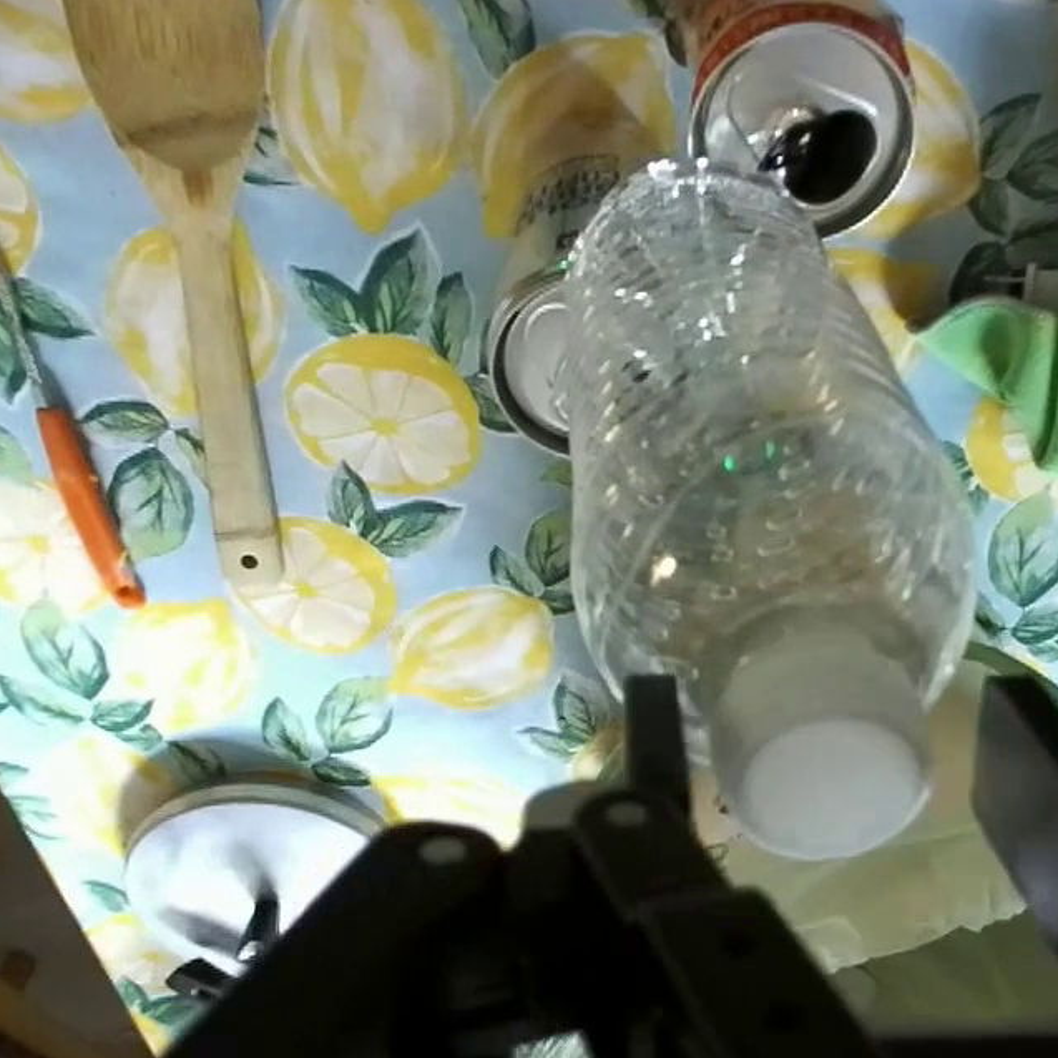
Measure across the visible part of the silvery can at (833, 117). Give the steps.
Actual size ≈ 5.3 cm
Edges: (691, 117), (912, 117)
Size in pixels = 912 - 691 = 221 px
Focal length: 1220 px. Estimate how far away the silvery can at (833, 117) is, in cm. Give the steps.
Depth = focal length · actual size / size in pixels = 1220 · 5.3 / 221 = 29.3 cm
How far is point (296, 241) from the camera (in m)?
0.465
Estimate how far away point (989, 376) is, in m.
0.484
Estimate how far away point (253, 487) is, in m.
0.522
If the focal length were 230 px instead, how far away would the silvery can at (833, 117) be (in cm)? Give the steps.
Depth = focal length · actual size / size in pixels = 230 · 5.3 / 221 = 5.5 cm
